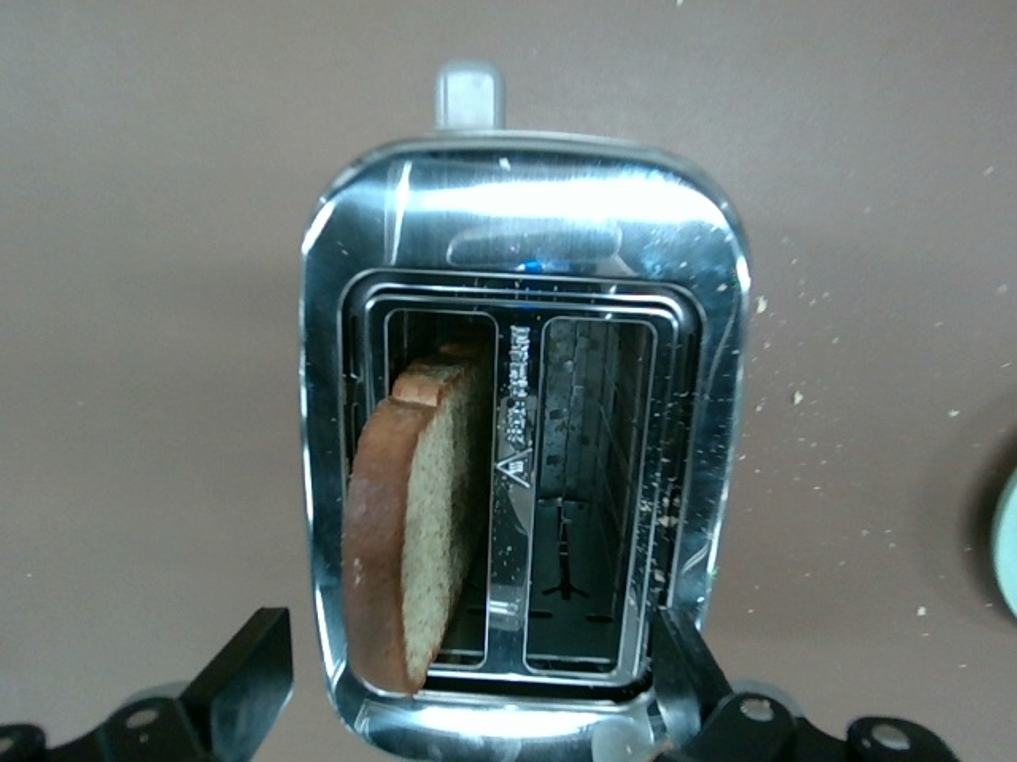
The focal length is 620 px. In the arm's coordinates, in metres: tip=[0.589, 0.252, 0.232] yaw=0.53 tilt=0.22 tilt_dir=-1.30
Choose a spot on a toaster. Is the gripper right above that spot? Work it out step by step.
Toaster: pixel (591, 254)
Going straight down, the gripper lands at: (493, 512)
Gap right in the image ≈ 0.033 m
Gap up in the image ≈ 0.091 m
Image right, in the arm's axes = (cos(yaw), sin(yaw)) = (cos(0.53), sin(0.53)) = (0.863, 0.506)
Image up, in the arm's axes = (-sin(yaw), cos(yaw)) = (-0.506, 0.863)
Move = gap right × image right + gap up × image up = 0.033 × (0.863, 0.506) + 0.091 × (-0.506, 0.863) = (-0.018, 0.095) m
Goal = tip + move = (0.589, 0.252) + (-0.018, 0.095) = (0.571, 0.347) m
Length of the move = √((-0.018)² + 0.095²) = 0.097 m
Lined up (within 0.02 m)? 0.097 ≥ 0.02, so no
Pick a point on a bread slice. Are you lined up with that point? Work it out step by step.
Bread slice: pixel (415, 511)
Going straight down, the gripper lands at: (493, 512)
Gap right in the image ≈ -0.021 m
Gap up in the image ≈ 0.017 m
Image right, in the arm's axes = (cos(yaw), sin(yaw)) = (cos(0.53), sin(0.53)) = (0.863, 0.506)
Image up, in the arm's axes = (-sin(yaw), cos(yaw)) = (-0.506, 0.863)
Move = gap right × image right + gap up × image up = -0.021 × (0.863, 0.506) + 0.017 × (-0.506, 0.863) = (-0.027, 0.004) m
Goal = tip + move = (0.589, 0.252) + (-0.027, 0.004) = (0.562, 0.256) m
Length of the move = √((-0.027)² + 0.004²) = 0.027 m
Lined up (within 0.02 m)? 0.027 ≥ 0.02, so no
